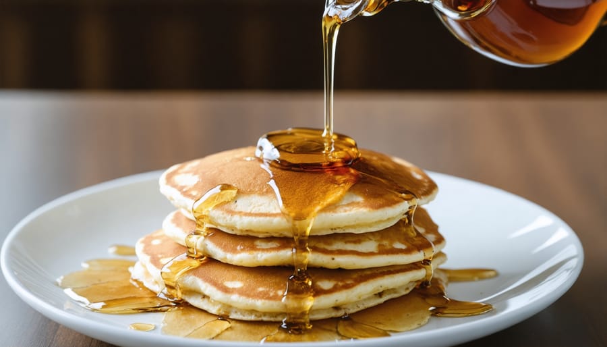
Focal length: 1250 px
wondering how long the stack of pancakes located at x=267, y=242 is
Answer in a sentence.
Answer: My estimate is 124mm.
Looking at this picture, how long is the pancake located at x=270, y=284? Tell me briefly.
Answer: About 112mm.
